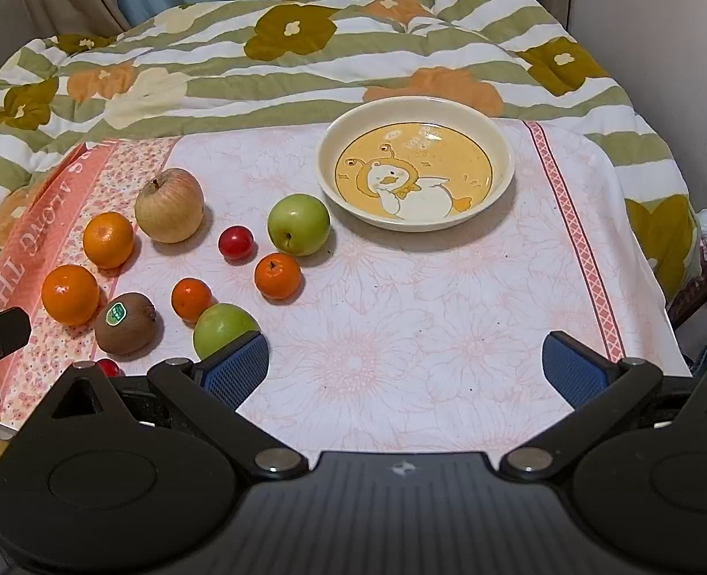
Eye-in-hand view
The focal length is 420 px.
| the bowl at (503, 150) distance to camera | 15.8 in |
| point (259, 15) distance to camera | 40.1 in |
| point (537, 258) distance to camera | 14.2 in |
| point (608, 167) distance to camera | 14.9 in |
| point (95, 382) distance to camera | 3.1 in |
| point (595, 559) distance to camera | 1.5 in |
